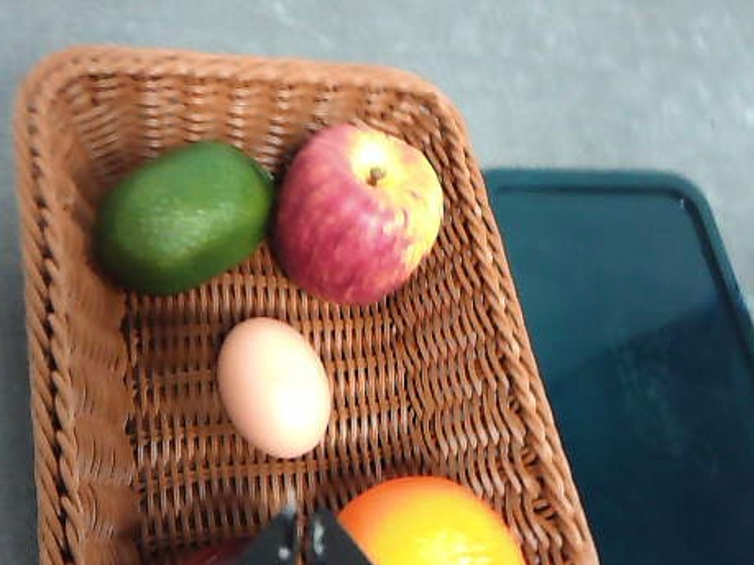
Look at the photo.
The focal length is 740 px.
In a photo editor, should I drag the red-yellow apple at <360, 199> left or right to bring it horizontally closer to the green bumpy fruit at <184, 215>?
Left.
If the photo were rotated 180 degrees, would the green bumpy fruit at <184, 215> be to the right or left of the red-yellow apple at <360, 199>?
Right.
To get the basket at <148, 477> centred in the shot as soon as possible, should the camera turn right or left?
Left.
